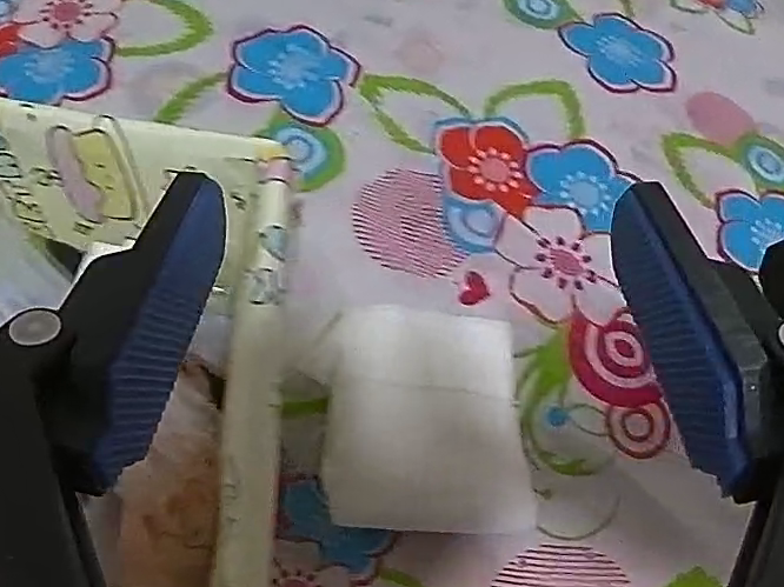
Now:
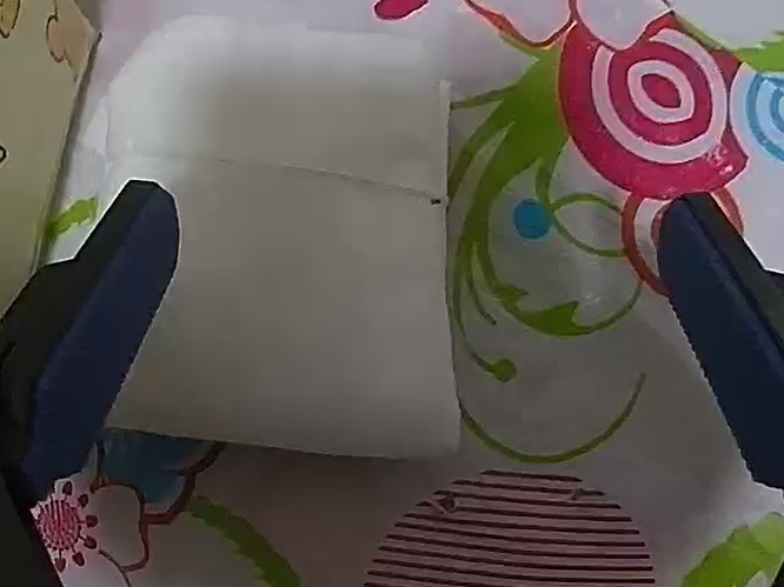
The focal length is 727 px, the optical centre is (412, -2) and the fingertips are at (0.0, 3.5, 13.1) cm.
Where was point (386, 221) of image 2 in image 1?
[494, 415]
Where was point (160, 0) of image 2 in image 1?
[323, 283]
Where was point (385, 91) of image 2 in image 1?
[483, 348]
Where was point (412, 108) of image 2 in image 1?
[497, 357]
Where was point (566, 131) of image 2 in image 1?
[572, 370]
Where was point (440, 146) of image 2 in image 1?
[510, 377]
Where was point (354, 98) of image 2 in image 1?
[471, 353]
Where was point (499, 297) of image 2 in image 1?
[540, 456]
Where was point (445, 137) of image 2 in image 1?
[511, 372]
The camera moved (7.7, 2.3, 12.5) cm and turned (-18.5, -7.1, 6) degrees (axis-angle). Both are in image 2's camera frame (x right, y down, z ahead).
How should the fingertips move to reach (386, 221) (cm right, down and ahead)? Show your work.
Same point in image 1: (494, 415)
Lens distortion: too large to triangulate
Depth ≈ 13.5 cm
Right of the camera ≈ -0.5 cm
Down from the camera ≈ 4.3 cm
Offset = (right, down, depth) - fingertips = (-0.5, 4.3, 13.5) - (0.0, 3.5, 13.1) = (-0.5, 0.8, 0.4) cm
If I closed now, would that point be between the fingertips? yes
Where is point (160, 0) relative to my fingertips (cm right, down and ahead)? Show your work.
Same point in image 1: (323, 283)
Lens distortion: noticeable, but triangulation still works here
With the camera's turn undone = (323, 283) rotated by (18.5, 7.1, -6) degrees = (433, 37)
Parallax in x = 433 - 160 = 273 px
Pixels from centre = 433 - 412 = 21 px
Depth = (focal length * move right - pixels from centre * move ahead) / parallax = (727 * 7.7 - 21 * 12.5) / 273 = (5597.9 - 262.5) / 273 = 5335.4 / 273 = 19.5 cm
Right of the camera ≈ -7.1 cm
Down from the camera ≈ 0.1 cm
Offset = (right, down, depth) - fingertips = (-7.1, 0.1, 19.5) - (0.0, 3.5, 13.1) = (-7.1, -3.4, 6.4) cm
If I closed now, would that point be between the fingertips? no
